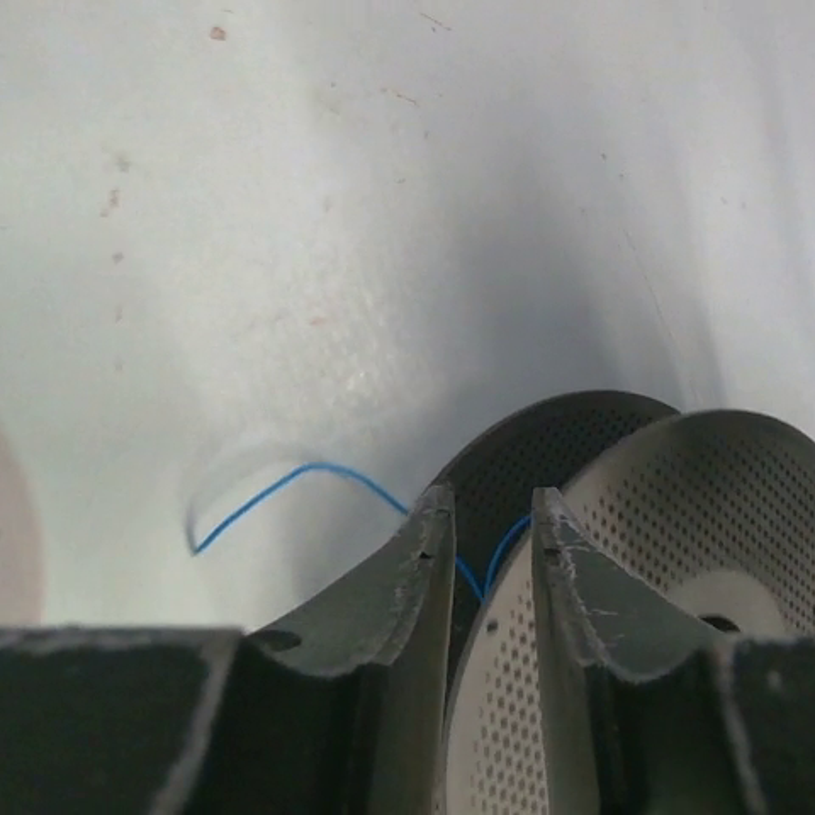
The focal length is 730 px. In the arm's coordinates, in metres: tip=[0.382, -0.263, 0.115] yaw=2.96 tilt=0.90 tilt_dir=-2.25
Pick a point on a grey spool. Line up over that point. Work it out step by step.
Grey spool: at (713, 496)
Spot straight below the gripper: (327, 435)
Gap right in the image: about 0.110 m
Gap up in the image: about -0.022 m
Image right, in the arm's axes = (cos(yaw), sin(yaw)) = (cos(2.96), sin(2.96)) = (-0.984, 0.181)
Image up, in the arm's axes = (-sin(yaw), cos(yaw)) = (-0.181, -0.984)
Move = gap right * image right + gap up * image up = 0.110 * (-0.984, 0.181) + (-0.022) * (-0.181, -0.984) = (-0.104, 0.042) m
Target = tip + move = (0.382, -0.263) + (-0.104, 0.042) = (0.278, -0.221) m
Distance to move = sqrt((-0.104)^2 + 0.042^2) = 0.112 m
Lined up before moving (within 0.02 m)? 0.112 >= 0.02, so no
